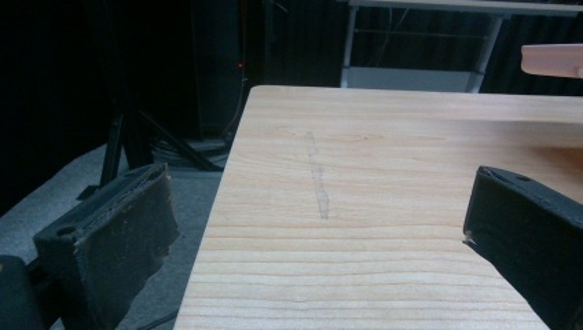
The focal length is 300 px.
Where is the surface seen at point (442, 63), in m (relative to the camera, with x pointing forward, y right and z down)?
(1.366, 0.692, -0.467)

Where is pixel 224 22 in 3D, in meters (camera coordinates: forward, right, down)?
(1.224, -0.275, -0.587)

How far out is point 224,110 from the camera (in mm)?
1441

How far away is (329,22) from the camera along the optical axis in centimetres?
129.3

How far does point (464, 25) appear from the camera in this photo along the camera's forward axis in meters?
1.288

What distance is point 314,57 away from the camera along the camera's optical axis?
1.362m

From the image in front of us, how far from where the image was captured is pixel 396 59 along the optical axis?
1.351m

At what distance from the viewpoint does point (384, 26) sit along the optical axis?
129.2 cm

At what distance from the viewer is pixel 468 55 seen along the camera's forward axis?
1350 millimetres

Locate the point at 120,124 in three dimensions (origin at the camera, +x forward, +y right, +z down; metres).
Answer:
(0.920, -0.531, -0.127)

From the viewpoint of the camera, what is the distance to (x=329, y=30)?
130.9 centimetres

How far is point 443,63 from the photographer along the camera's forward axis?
1.366 m
